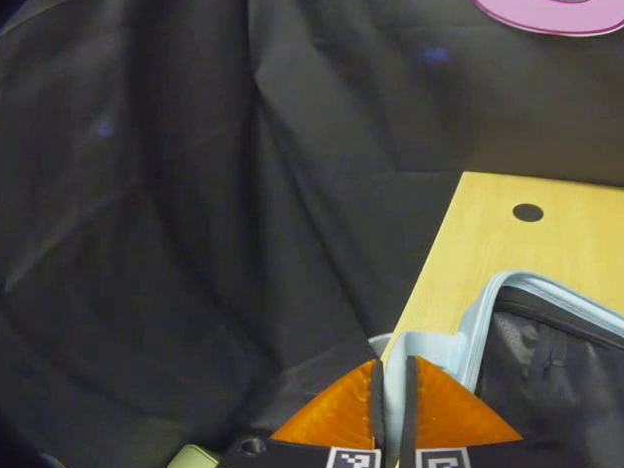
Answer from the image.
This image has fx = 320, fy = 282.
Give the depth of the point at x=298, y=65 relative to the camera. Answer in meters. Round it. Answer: 0.56 m
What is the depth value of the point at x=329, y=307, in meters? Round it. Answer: 0.85 m
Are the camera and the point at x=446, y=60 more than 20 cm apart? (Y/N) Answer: Y
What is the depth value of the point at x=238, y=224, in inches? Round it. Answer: 26 in
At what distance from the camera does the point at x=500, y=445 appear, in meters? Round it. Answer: 0.06 m
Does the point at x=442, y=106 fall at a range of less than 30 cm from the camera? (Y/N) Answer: N
